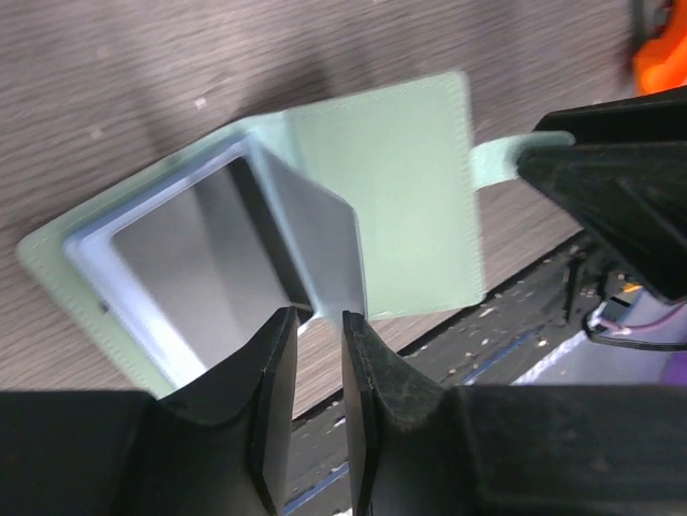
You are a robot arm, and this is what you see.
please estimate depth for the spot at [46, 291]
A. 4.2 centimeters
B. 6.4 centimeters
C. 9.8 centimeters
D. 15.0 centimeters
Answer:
D.
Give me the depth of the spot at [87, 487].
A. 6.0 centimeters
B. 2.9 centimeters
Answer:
B.
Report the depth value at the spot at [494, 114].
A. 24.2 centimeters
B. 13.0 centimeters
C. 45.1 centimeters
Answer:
A.
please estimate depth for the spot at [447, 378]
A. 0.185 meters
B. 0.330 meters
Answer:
B.
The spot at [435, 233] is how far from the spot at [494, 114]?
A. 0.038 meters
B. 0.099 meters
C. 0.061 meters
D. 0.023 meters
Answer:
B.
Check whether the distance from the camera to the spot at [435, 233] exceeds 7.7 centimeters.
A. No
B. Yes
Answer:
B.
